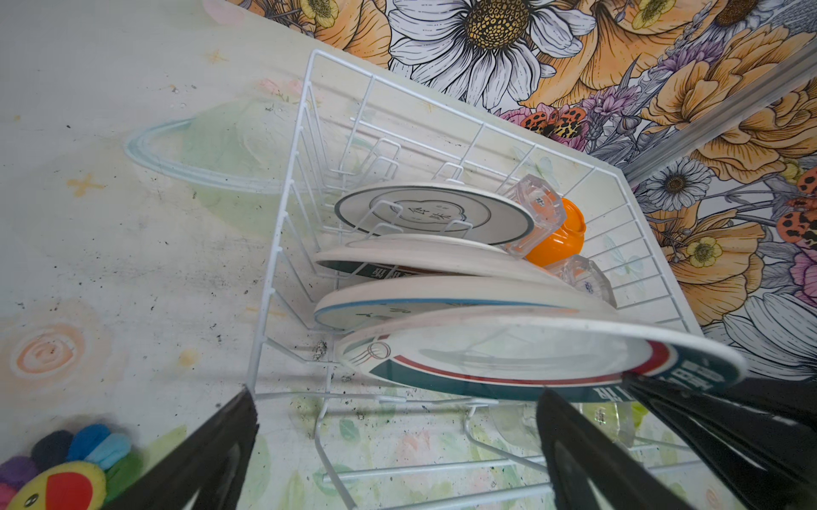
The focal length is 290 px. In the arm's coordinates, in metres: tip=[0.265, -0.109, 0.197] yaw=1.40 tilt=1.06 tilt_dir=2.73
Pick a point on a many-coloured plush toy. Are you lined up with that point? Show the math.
Many-coloured plush toy: at (67, 468)
Where the gripper would land if it went straight down: (307, 425)
Error right in the image ≈ -0.137 m
Error up in the image ≈ -0.022 m
Image right, in the arm's axes = (cos(yaw), sin(yaw)) = (cos(1.40), sin(1.40)) = (0.170, 0.985)
Image up, in the arm's axes = (-sin(yaw), cos(yaw)) = (-0.985, 0.170)
Move = error right × image right + error up × image up = -0.137 × (0.170, 0.985) + (-0.022) × (-0.985, 0.170) = (-0.002, -0.139) m
Goal = tip + move = (0.265, -0.109) + (-0.002, -0.139) = (0.263, -0.248) m
Length of the move = √((-0.002)² + (-0.139)²) = 0.139 m
Lined up (within 0.02 m)? 0.139 ≥ 0.02, so no
